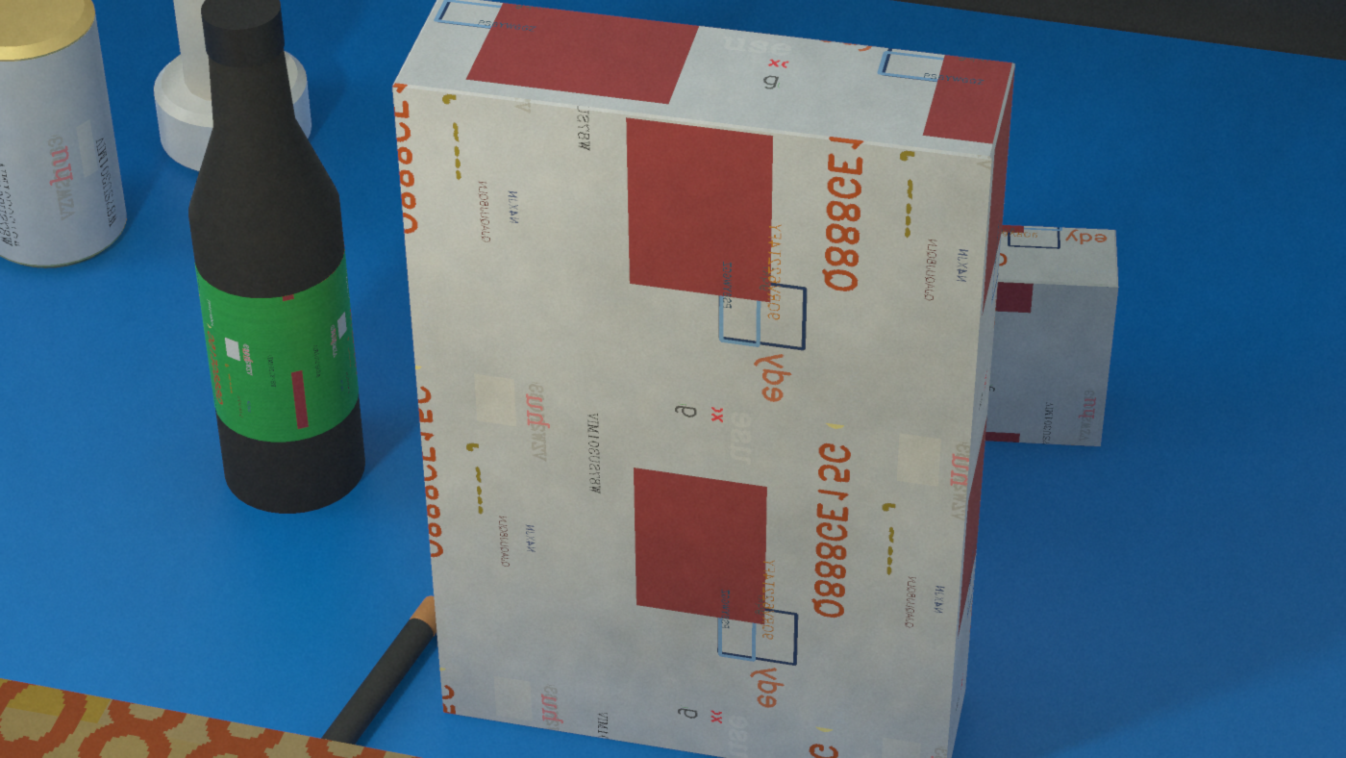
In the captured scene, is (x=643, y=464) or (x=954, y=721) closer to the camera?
(x=643, y=464)

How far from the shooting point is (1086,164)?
1440mm

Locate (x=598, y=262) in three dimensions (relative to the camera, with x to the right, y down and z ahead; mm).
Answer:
(-25, -39, 1004)

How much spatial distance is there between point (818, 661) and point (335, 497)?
0.840ft

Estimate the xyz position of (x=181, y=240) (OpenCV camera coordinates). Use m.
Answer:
(-0.230, -0.065, 1.399)

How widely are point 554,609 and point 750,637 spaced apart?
74mm

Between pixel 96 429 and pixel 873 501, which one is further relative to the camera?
pixel 96 429

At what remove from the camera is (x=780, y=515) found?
105.9 cm

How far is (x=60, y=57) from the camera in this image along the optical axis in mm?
1313

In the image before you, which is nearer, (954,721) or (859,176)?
(859,176)

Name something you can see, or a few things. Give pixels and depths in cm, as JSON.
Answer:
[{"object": "bottle", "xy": [272, 279], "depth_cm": 117.4}]

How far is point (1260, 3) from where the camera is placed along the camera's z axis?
5.024ft

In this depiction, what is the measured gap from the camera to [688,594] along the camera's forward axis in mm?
1094

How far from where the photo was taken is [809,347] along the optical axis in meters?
1.01

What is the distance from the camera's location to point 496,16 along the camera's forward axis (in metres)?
1.00

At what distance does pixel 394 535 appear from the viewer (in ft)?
4.08

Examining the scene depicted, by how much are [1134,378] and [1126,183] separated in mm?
145

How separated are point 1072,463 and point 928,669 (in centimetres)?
21.1
